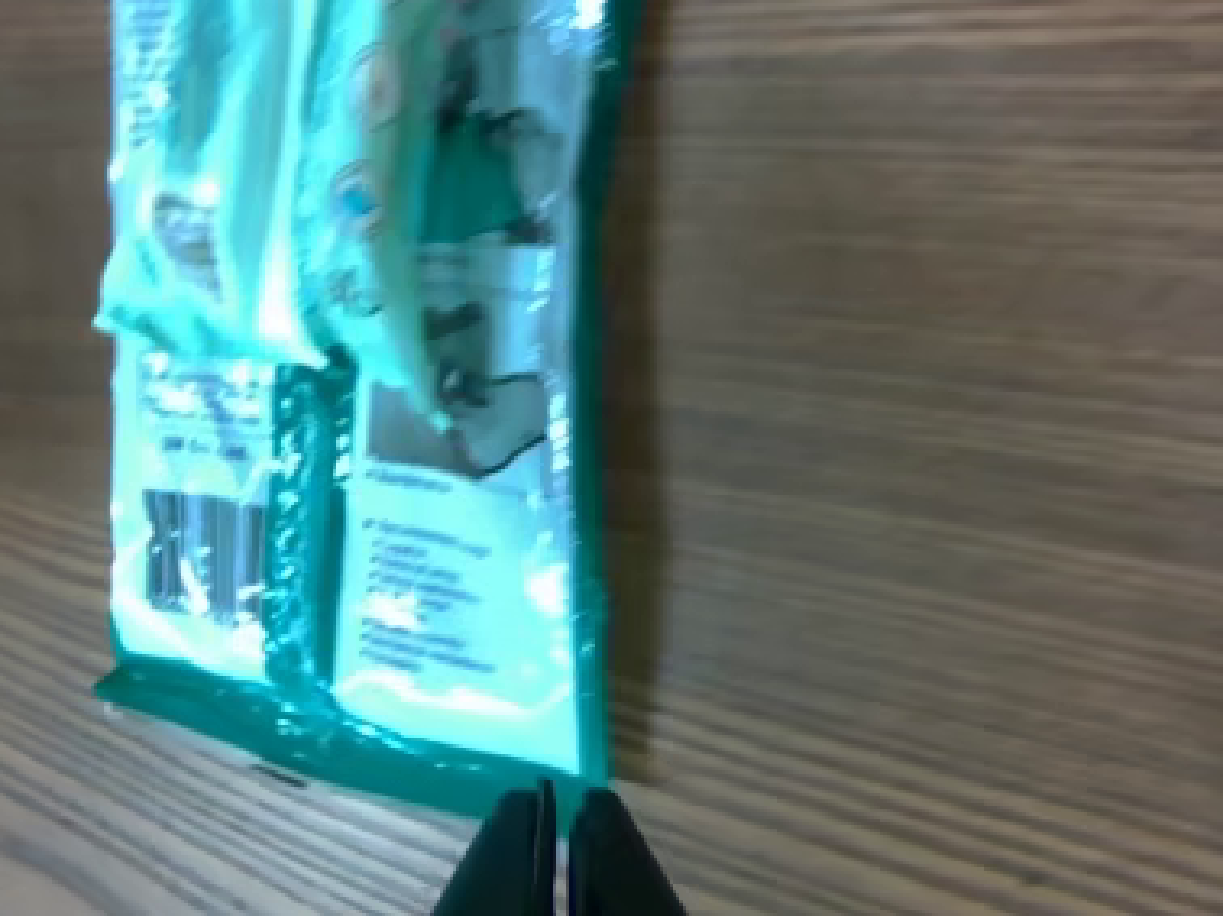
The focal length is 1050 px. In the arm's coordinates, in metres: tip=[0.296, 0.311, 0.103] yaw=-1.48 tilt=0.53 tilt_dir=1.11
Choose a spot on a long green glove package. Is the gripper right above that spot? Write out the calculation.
Long green glove package: pixel (380, 17)
Spot straight below the gripper: (836, 557)
Offset right in the picture: about -0.067 m
Offset up in the picture: about 0.092 m
Picture right, in the arm's axes = (cos(yaw), sin(yaw)) = (cos(-1.48), sin(-1.48)) = (0.091, -0.996)
Picture up, in the arm's axes = (-sin(yaw), cos(yaw)) = (0.996, 0.091)
Move = offset right * picture right + offset up * picture up = -0.067 * (0.091, -0.996) + 0.092 * (0.996, 0.091) = (0.086, 0.075) m
Target = tip + move = (0.296, 0.311) + (0.086, 0.075) = (0.382, 0.386) m
Length of the move = sqrt(0.086^2 + 0.075^2) = 0.114 m
Lined up (within 0.02 m)? 0.114 >= 0.02, so no
